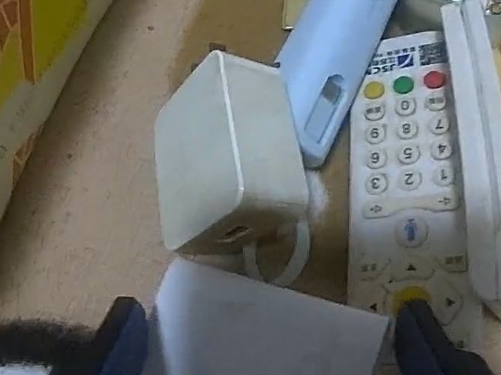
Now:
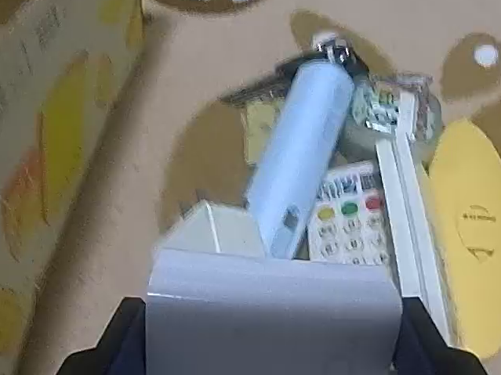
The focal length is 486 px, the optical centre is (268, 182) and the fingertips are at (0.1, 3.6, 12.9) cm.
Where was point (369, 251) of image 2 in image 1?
[425, 139]
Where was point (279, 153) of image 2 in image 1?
[321, 11]
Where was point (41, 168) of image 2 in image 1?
[25, 13]
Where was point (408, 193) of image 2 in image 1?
[479, 68]
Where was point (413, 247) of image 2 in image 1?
[483, 136]
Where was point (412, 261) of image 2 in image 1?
[481, 153]
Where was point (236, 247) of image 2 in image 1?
[252, 106]
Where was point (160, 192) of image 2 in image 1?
[175, 54]
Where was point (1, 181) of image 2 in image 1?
out of view
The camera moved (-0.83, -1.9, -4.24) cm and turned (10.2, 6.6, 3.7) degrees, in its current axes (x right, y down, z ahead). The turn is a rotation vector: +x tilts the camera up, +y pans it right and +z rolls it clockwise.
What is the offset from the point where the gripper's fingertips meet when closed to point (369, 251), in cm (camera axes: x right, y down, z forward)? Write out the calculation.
In image 1: (425, 139)
Lens distortion: too large to triangulate
Estimated depth ~ 19.9 cm
Right of the camera = (x - centre x) * depth / focal length = (369 - 268) * 19.9 / 486 = 4.1 cm
Down from the camera = (y - centre y) * depth / focal length = (251 - 182) * 19.9 / 486 = 2.8 cm
Offset = (right, down, depth) - fingertips = (4.1, 2.8, 19.9) - (0.1, 3.6, 12.9) = (4.0, -0.8, 7.0) cm
Would closing now pinch that exact spot? no
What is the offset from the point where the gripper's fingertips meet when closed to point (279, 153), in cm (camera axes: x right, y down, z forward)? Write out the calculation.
In image 1: (321, 11)
Lens distortion: too large to triangulate
Estimated depth ~ 21.5 cm
Right of the camera = (x - centre x) * depth / focal length = (279 - 268) * 21.5 / 486 = 0.5 cm
Down from the camera = (y - centre y) * depth / focal length = (153 - 182) * 21.5 / 486 = -1.3 cm
Offset = (right, down, depth) - fingertips = (0.5, -1.3, 21.5) - (0.1, 3.6, 12.9) = (0.4, -4.9, 8.6) cm
Would closing now pinch that exact spot? no
